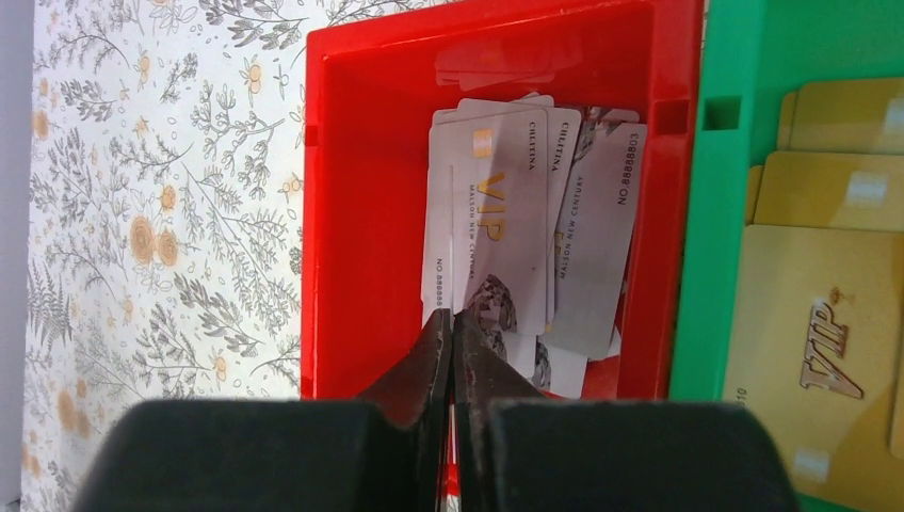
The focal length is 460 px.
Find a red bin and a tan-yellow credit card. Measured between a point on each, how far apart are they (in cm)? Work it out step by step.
Red bin: pixel (600, 52), depth ≈ 13.1 cm
Tan-yellow credit card: pixel (836, 191), depth ≈ 14.0 cm
Offset across the image ≈ 8.5 cm
Depth offset = 14.0 - 13.1 = 0.9 cm
Straight-line distance = sqrt(offset across the image^2 + depth offset^2) = sqrt(8.5^2 + 0.9^2) = 8.5 cm
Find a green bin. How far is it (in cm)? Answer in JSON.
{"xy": [783, 43], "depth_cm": 13.7}
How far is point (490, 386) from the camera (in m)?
0.083
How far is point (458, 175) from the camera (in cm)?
19.3
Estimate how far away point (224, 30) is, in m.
0.301
